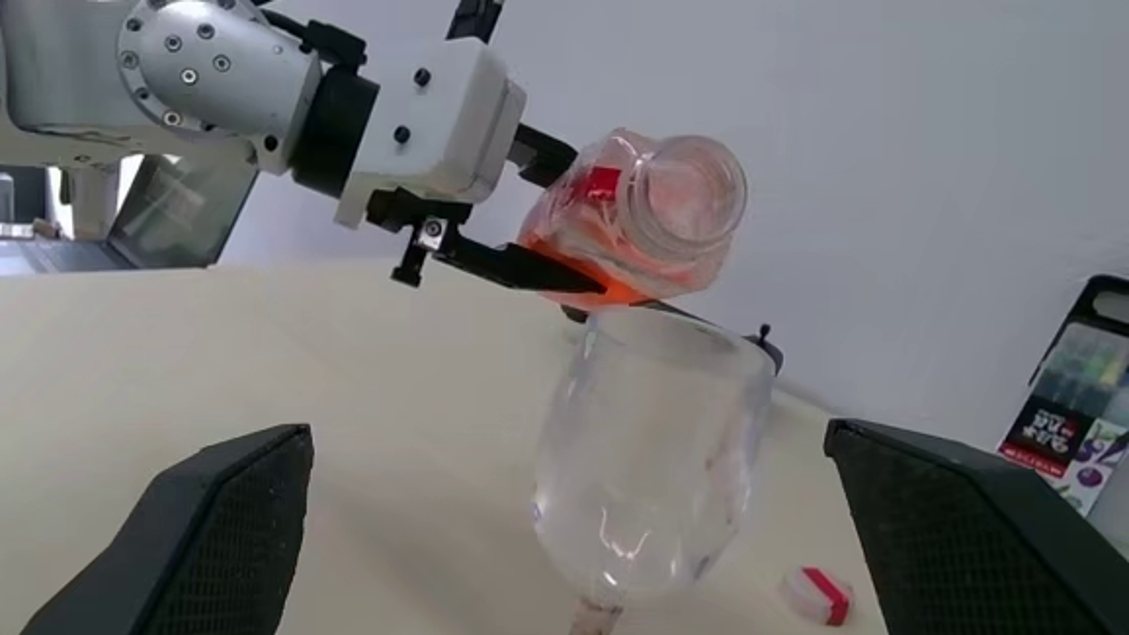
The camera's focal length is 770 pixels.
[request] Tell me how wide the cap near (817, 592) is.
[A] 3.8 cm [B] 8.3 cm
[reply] [A]
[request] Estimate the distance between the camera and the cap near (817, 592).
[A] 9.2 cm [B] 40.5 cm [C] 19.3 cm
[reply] [B]
